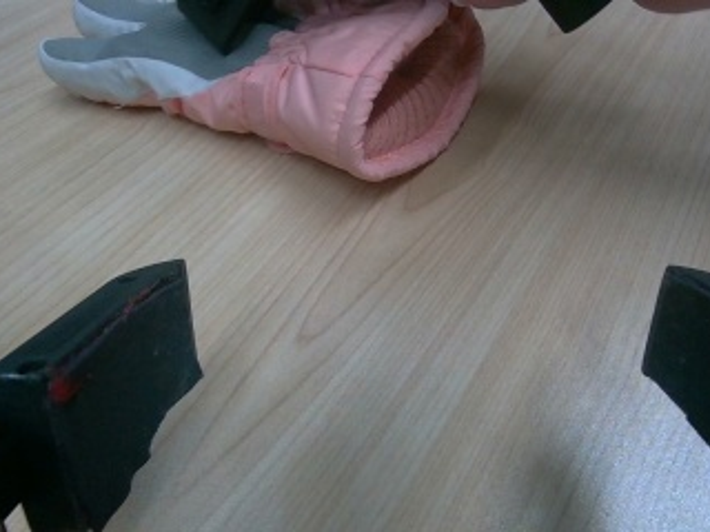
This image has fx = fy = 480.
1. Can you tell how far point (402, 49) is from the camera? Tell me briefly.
I'd estimate 0.148 metres.
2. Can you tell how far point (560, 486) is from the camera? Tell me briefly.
I'd estimate 0.109 metres.
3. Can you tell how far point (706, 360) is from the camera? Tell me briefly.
I'd estimate 0.076 metres.
